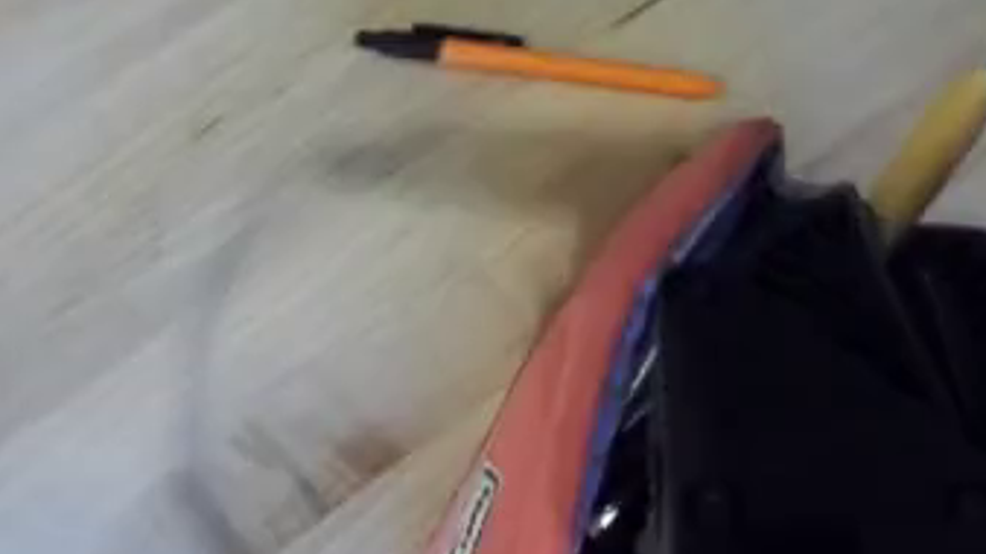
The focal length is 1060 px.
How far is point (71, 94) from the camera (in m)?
0.402
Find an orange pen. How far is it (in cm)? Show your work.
Pixel: (474, 51)
Endpoints: (360, 34), (721, 85)
Size in the image = √((721 − 360)² + (85 − 34)²) = 365 px
Actual size ≈ 14.4 cm
Depth = focal length × actual size / size in the image = 1060 × 14.4 / 365 = 41.8 cm
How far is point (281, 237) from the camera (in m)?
0.405
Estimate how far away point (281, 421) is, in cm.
39.6
